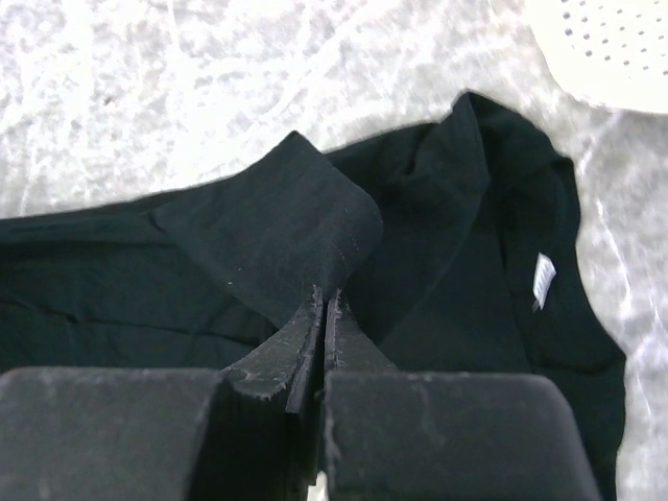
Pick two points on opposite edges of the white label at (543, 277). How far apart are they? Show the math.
Actual span ≈ 3.5 cm
Opposite edges: (539, 307), (547, 258)
Span in pixels = √((547 − 539)² + (307 − 258)²) = 50 px
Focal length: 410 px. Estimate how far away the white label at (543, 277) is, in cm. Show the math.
Depth = focal length × actual span / span in pixels = 410 × 3.5 / 50 = 28.7 cm
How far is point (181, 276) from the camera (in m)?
0.381
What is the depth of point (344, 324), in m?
0.107
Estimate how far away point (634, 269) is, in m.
0.279
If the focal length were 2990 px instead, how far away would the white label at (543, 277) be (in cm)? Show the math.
Depth = focal length × actual span / span in pixels = 2990 × 3.5 / 50 = 209.3 cm
